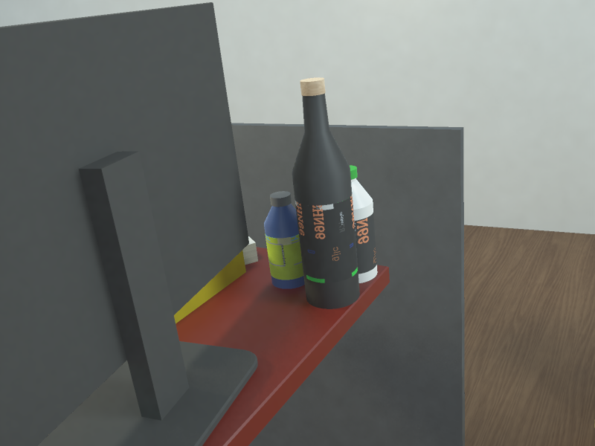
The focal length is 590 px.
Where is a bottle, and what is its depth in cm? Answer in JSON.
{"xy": [324, 207], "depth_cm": 74.0}
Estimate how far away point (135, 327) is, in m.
0.563
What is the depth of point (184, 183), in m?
0.673
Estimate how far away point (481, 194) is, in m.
3.172
